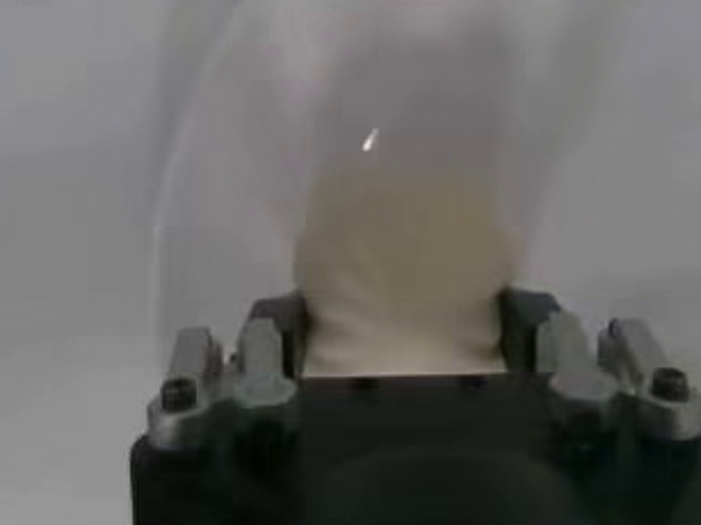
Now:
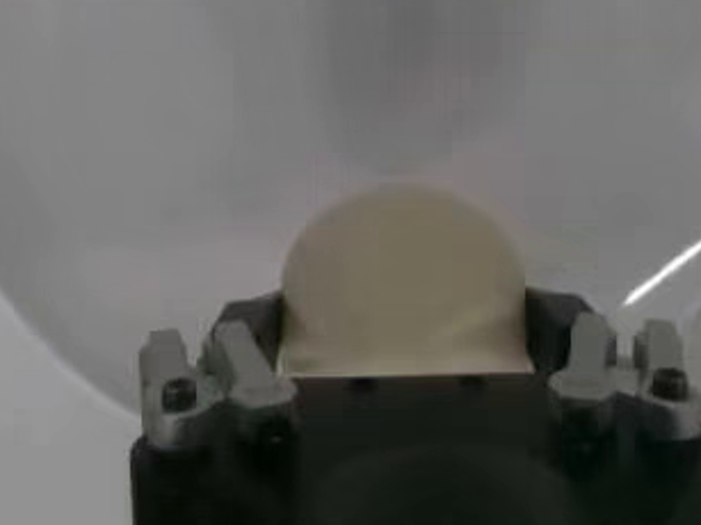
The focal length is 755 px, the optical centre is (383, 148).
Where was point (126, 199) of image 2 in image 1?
hidden
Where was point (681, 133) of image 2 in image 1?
out of view
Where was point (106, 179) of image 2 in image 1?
hidden
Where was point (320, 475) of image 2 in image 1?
on the gripper
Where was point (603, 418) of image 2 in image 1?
on the gripper
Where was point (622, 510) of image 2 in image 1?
on the gripper
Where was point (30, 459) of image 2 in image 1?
out of view
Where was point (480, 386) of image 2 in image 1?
on the gripper
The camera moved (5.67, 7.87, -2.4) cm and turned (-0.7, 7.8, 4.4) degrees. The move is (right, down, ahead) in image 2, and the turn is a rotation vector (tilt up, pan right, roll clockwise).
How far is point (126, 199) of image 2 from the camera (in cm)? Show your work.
In image 1: hidden, so can't triangulate
Depth by eye ≈ 27.0 cm
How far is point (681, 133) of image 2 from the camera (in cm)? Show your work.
In image 1: out of view, so can't triangulate
Depth by eye ≈ 30.3 cm
